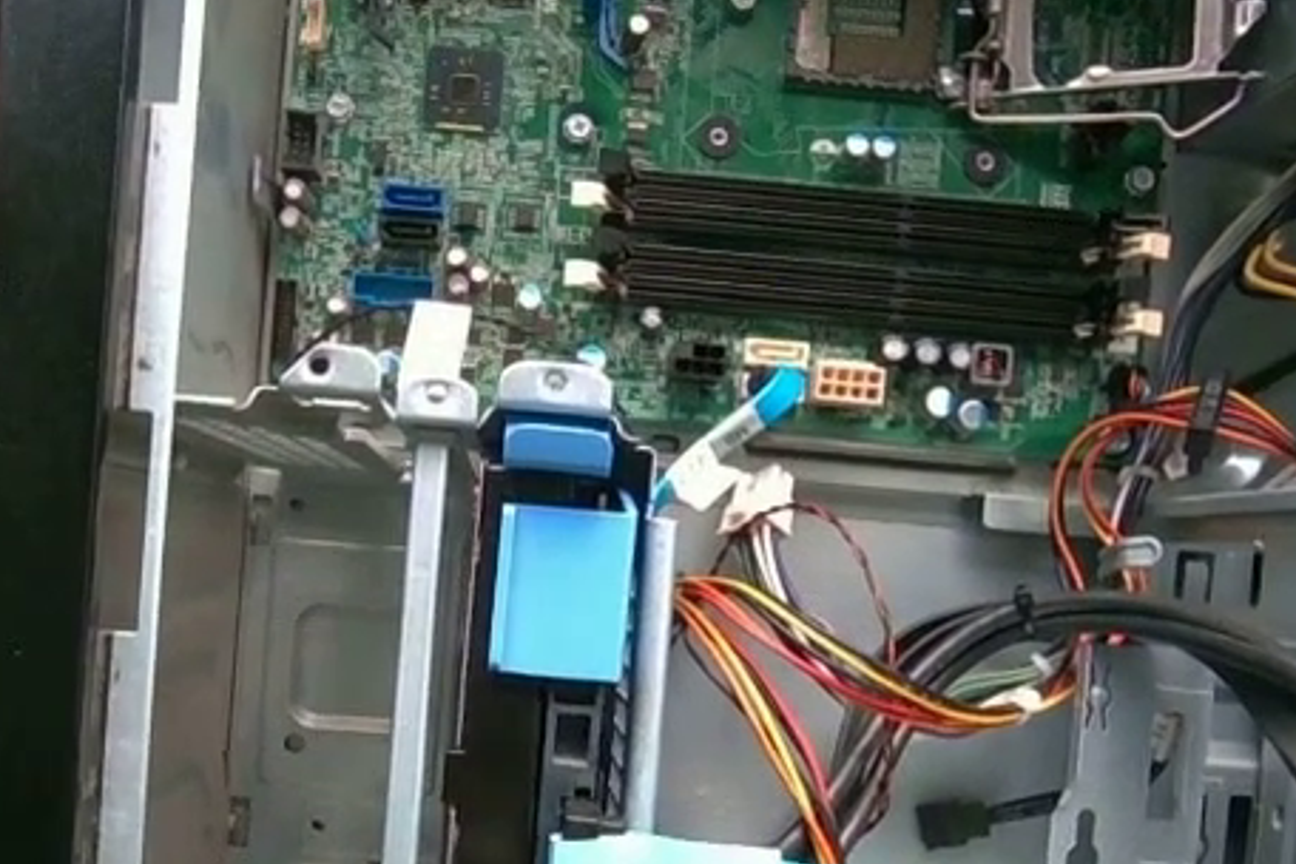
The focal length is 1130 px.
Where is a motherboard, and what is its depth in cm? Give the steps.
Pixel: (675, 129)
Opposite edges: (279, 174), (1161, 174)
Size in the image = 1161 - 279 = 882 px
Physical size ~ 24.2 cm
Distance from the camera = focal length * physical size / size in the image = 1130 * 24.2 / 882 = 31.0 cm
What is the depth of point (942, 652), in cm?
27.7
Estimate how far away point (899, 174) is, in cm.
30.9
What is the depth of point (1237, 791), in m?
0.319
